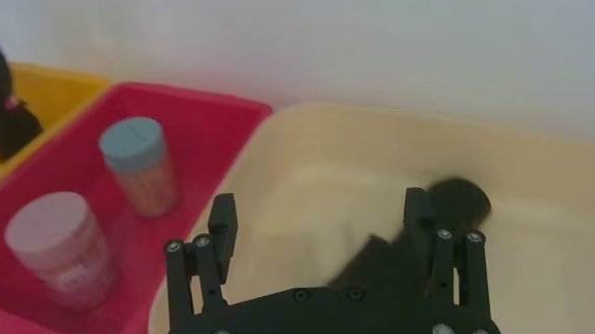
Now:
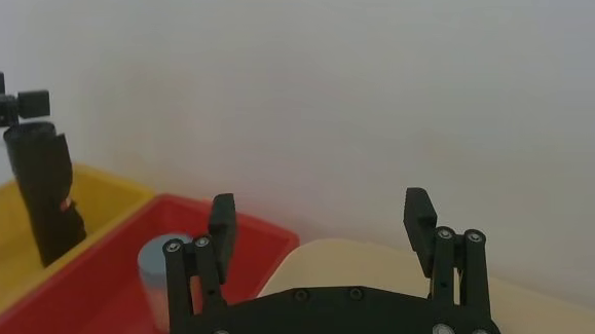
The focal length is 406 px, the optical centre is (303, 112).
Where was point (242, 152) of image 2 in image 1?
[197, 25]
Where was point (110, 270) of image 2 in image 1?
[78, 162]
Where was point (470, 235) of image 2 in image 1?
on the gripper
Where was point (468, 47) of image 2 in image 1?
out of view
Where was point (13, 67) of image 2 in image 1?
out of view
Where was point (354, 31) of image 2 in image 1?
out of view
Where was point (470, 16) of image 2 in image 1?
out of view
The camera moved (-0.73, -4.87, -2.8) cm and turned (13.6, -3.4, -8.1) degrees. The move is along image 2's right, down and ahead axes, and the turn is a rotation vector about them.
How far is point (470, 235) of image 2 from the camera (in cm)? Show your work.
Same point in image 1: it moves with the camera, so can't triangulate
Depth by eye ≈ 14.7 cm
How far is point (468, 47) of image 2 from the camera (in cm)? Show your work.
Same point in image 1: out of view, so can't triangulate
Depth by eye ≈ 33.1 cm
